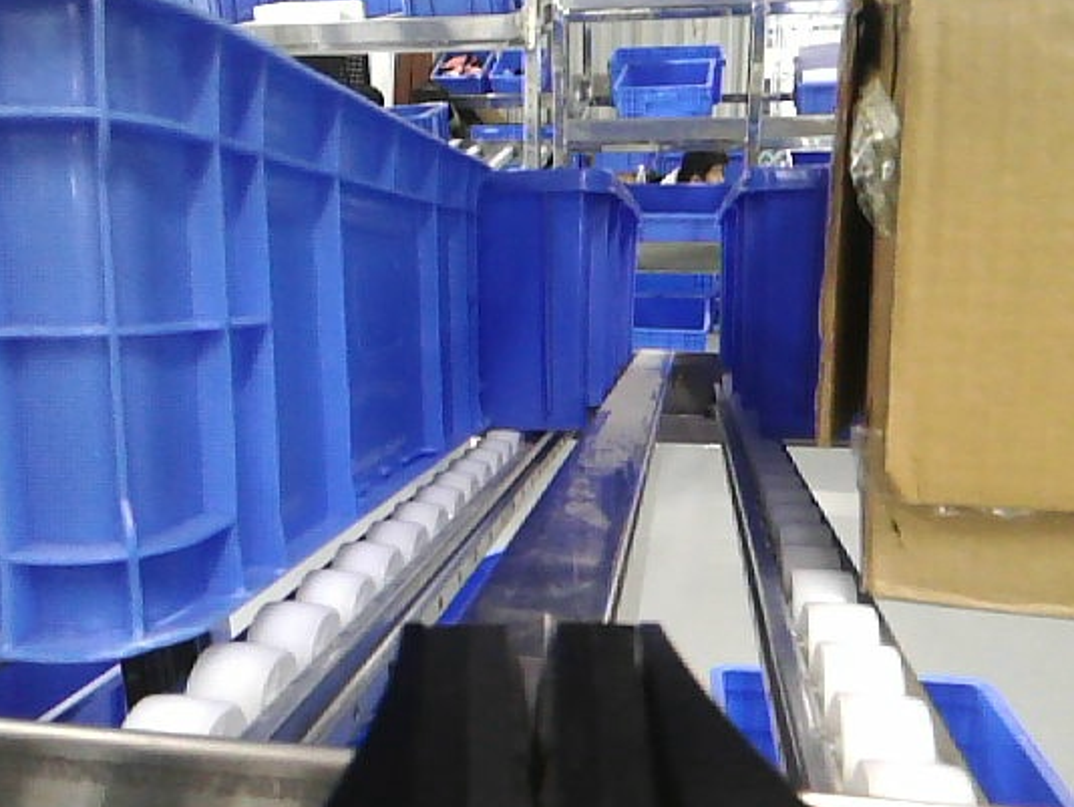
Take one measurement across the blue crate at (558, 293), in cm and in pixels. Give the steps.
Real size ≈ 16.3 cm
Edges: (558, 172), (558, 427)
Apparent size = 427 - 172 = 255 px
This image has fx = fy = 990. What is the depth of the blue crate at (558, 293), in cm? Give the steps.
Depth = focal length × real size / apparent size = 990 × 16.3 / 255 = 63.3 cm
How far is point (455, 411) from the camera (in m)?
0.565
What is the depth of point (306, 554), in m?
0.318
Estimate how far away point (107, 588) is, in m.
0.260
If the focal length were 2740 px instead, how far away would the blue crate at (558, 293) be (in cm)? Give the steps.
Depth = focal length × real size / apparent size = 2740 × 16.3 / 255 = 175.1 cm
